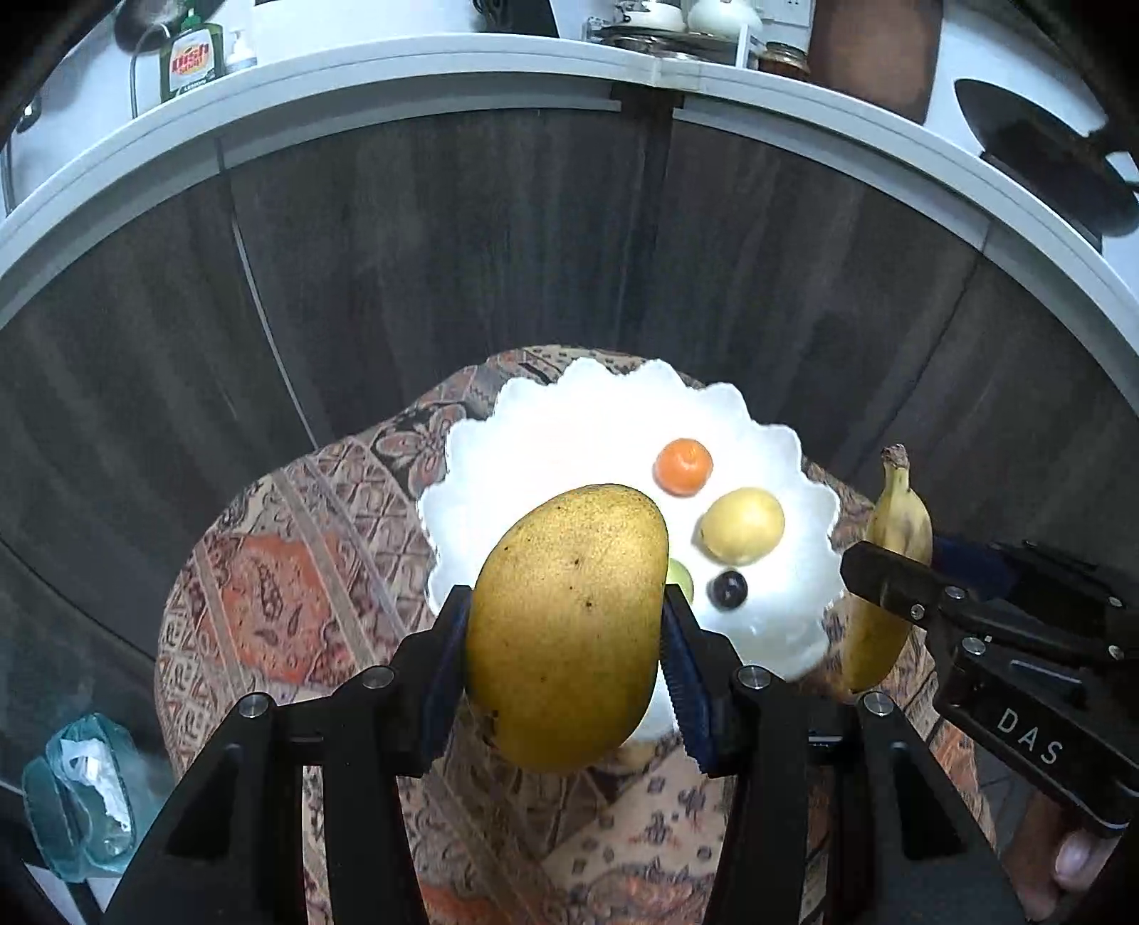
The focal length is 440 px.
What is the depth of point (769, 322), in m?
0.416
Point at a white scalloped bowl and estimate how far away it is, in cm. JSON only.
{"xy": [498, 442], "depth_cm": 31.8}
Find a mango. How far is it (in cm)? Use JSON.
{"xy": [570, 625], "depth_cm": 9.0}
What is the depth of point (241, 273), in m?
0.248
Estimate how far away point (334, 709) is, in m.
0.063
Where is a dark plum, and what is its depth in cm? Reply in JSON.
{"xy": [727, 588], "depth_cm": 27.5}
